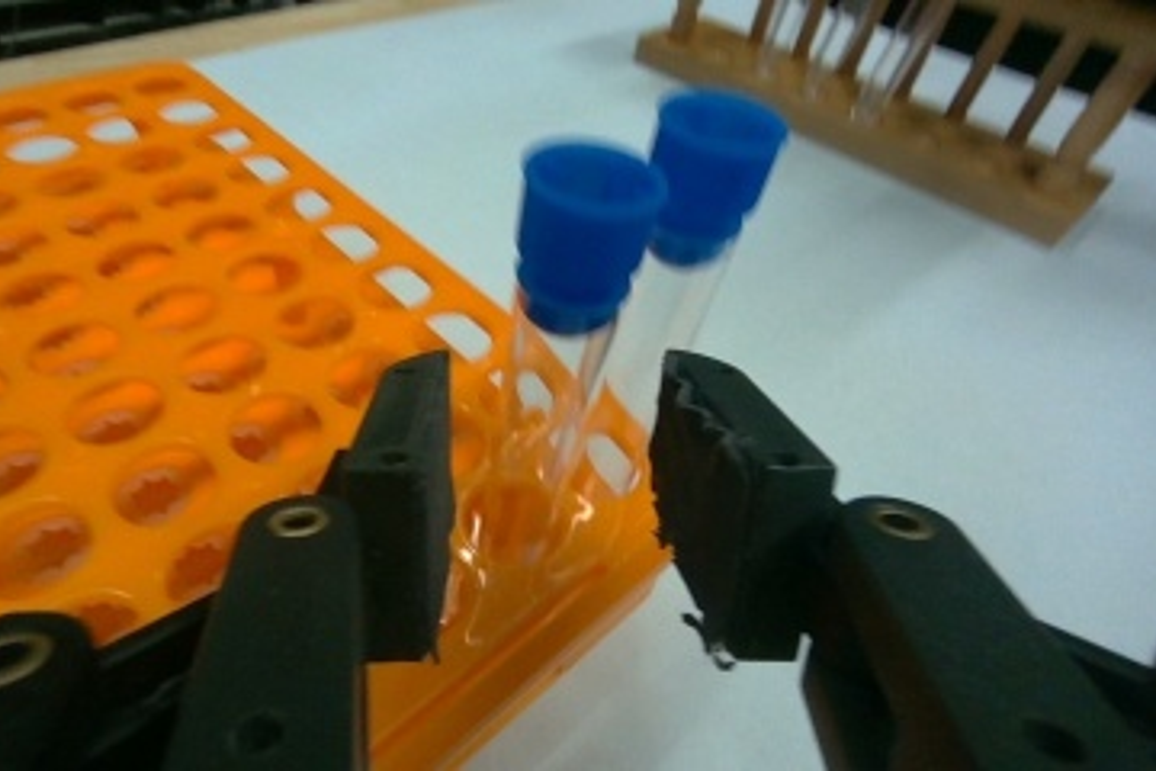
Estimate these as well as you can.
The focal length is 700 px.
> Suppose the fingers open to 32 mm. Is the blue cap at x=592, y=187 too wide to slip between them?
no
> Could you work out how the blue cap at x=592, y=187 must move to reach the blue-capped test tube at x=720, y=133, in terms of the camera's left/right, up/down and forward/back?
right 17 mm; up 9 mm; forward 8 mm
